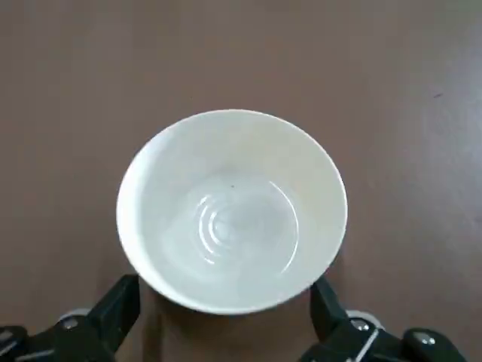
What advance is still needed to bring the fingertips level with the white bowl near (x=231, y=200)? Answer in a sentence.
The remaining forward travel before the fingers are even with the white bowl near (x=231, y=200) is 1.1in.
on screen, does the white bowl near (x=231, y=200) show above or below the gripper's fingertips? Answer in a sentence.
The white bowl near (x=231, y=200) appears above the gripper's fingertips in the photo.
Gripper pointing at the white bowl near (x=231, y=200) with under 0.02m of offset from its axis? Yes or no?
no
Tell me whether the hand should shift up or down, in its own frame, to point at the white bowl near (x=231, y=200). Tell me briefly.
The gripper should go up.
